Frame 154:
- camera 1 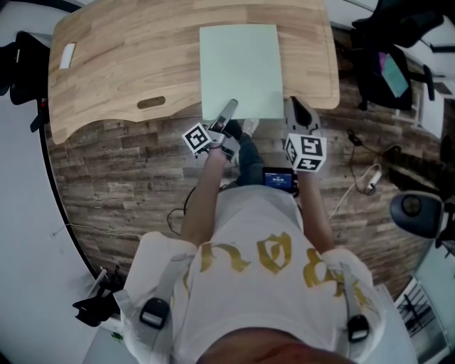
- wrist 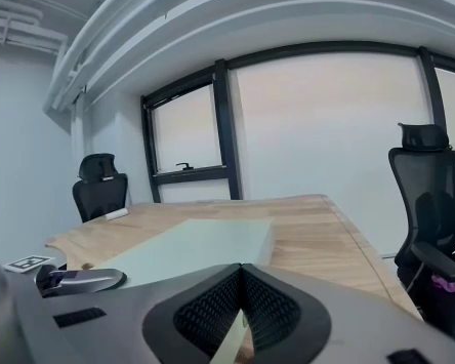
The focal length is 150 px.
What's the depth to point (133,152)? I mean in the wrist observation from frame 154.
approx. 4.6 feet
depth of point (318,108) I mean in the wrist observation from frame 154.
approx. 3.1 feet
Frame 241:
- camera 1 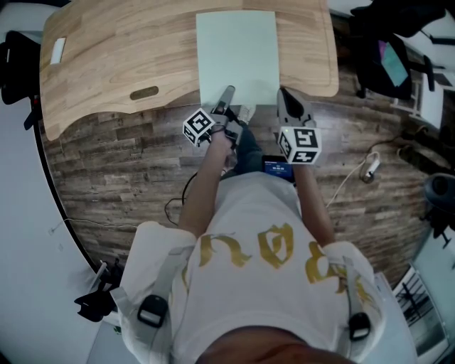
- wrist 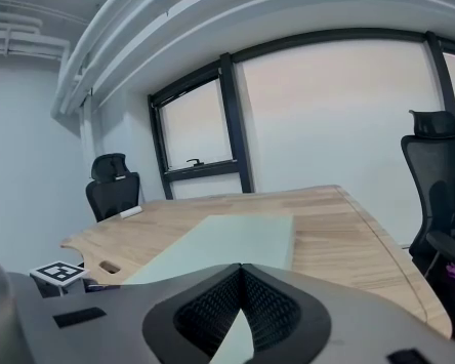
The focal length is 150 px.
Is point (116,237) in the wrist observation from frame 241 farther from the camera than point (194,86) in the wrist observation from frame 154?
no
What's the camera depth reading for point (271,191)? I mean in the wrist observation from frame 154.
approx. 3.8 feet
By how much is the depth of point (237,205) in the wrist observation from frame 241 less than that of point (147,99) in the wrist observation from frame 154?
2.6 feet
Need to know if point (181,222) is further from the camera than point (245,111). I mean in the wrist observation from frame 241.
no
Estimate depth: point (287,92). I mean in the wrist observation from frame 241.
approx. 3.2 feet
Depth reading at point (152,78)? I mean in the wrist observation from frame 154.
approx. 4.0 feet
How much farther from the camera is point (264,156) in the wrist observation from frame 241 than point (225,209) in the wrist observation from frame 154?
1.4 feet
